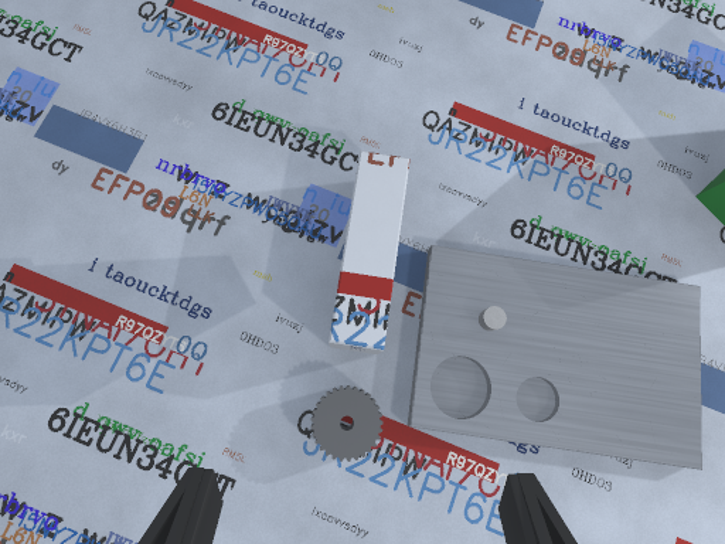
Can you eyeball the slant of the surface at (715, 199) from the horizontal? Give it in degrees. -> 90 deg
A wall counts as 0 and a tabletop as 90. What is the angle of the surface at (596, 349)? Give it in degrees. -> 90 deg
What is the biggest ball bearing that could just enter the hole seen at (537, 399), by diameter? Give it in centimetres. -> 2 centimeters
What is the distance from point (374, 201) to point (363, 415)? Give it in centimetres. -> 9 centimeters
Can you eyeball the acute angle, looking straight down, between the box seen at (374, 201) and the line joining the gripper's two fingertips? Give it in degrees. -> 82 deg
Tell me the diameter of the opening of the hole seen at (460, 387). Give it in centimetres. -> 3 centimeters
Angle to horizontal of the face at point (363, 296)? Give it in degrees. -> 0 deg
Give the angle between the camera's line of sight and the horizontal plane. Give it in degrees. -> 77 deg
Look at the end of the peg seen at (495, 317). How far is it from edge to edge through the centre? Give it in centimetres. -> 1 centimeter
